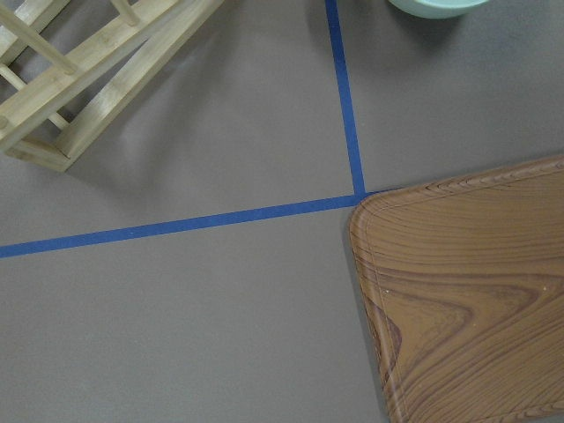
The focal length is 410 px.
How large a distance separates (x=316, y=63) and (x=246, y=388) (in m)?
0.293

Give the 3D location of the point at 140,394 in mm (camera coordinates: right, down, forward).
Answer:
(-123, 157, 355)

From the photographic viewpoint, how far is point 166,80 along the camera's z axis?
14.39 inches

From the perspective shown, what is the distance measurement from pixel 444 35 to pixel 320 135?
0.145m

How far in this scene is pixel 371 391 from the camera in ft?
1.168

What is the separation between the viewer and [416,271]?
1.145 ft

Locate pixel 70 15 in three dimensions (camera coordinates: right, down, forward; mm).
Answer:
(-192, -180, 369)

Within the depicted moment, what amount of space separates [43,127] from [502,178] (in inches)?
15.88

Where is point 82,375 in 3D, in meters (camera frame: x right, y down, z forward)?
(-0.174, 0.141, 0.356)

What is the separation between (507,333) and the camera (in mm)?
348

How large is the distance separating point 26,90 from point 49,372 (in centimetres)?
23.8

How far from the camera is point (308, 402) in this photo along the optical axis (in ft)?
1.167

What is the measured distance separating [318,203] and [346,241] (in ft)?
0.137

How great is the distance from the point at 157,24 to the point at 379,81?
0.629 feet

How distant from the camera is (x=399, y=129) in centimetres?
36.6

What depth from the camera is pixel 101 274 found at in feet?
1.179

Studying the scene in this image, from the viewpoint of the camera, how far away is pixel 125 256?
1.181 ft

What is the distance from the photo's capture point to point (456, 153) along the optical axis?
36.5 cm
